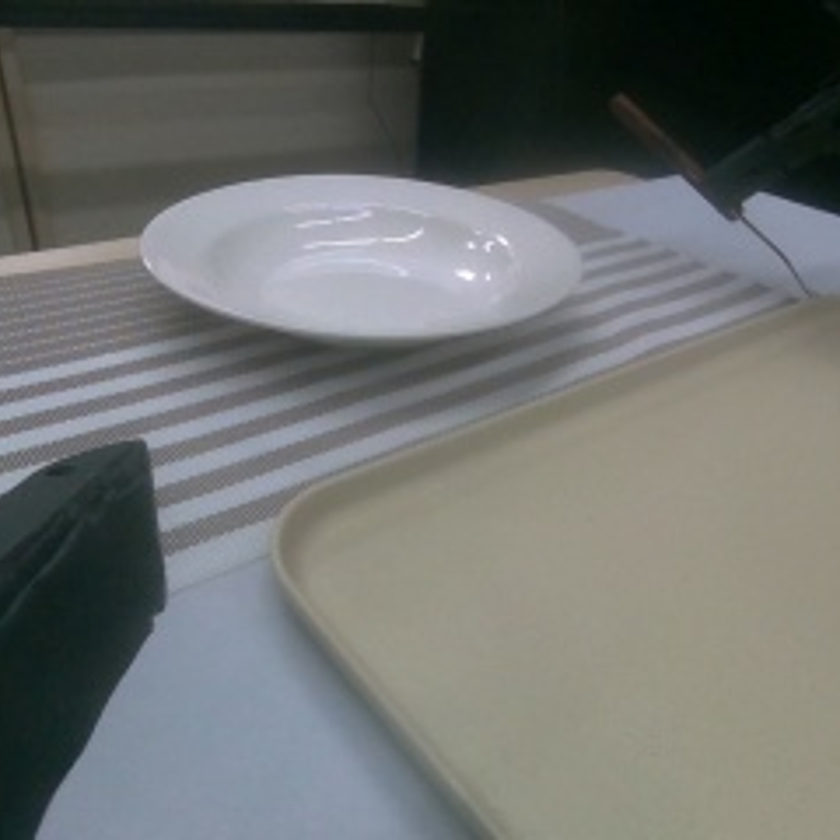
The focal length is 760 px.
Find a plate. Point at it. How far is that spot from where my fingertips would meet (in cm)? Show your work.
Where the fingertips would meet: pixel (502, 471), depth ≈ 11.4 cm
Plate: pixel (362, 253), depth ≈ 43.3 cm
Forward = object depth - fingertip depth = 43.3 - 11.4 = 31.9 cm
Right of the fingertips ≈ -5.3 cm
Down from the fingertips ≈ -10.2 cm
Distance = √(forward² + right² + down²) = √(31.9² + (-5.3)² + (-10.2)²) = 33.9 cm
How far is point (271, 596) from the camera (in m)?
0.22
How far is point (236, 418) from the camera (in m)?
0.30
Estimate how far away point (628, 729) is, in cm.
19.1
